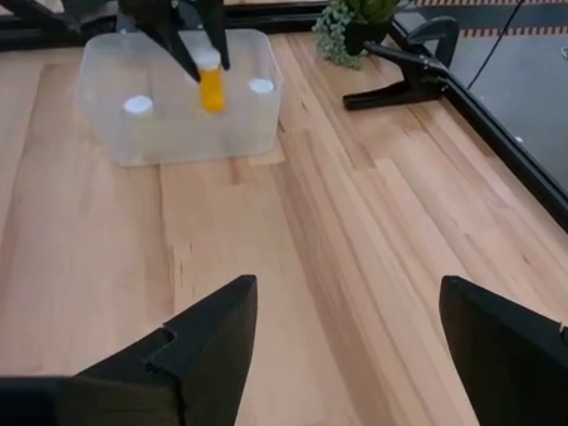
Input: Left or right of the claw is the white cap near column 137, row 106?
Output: left
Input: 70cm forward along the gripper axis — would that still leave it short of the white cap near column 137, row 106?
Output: No.
